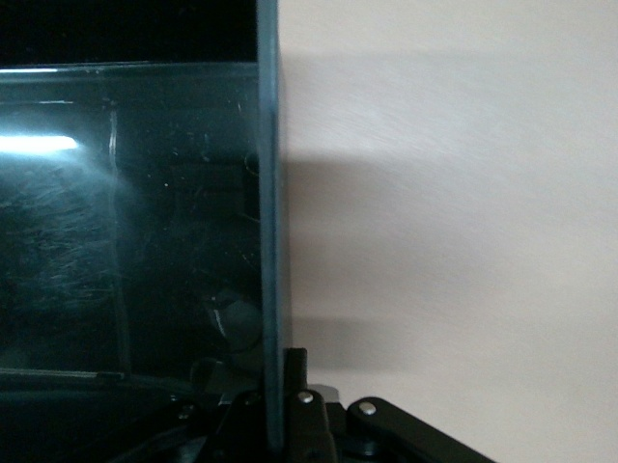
Measured from the camera, the surface at [63, 141] is 8 in away.
In this image, the depth of the surface at [343, 35] is roughly 7 in.
Judging by eye, the surface at [23, 322] is 8 in from the camera.
Seen from the camera, the surface at [306, 327] lies at a depth of 8 in.
Straight-line distance, the surface at [448, 170] to the surface at [23, 322]: 10 in.
The surface at [401, 185] and the surface at [487, 439] sit about 6 in from each other.
Seen from the camera, the surface at [487, 439] lies at a depth of 8 in.
The distance from the camera to the surface at [448, 170] is 7 in.
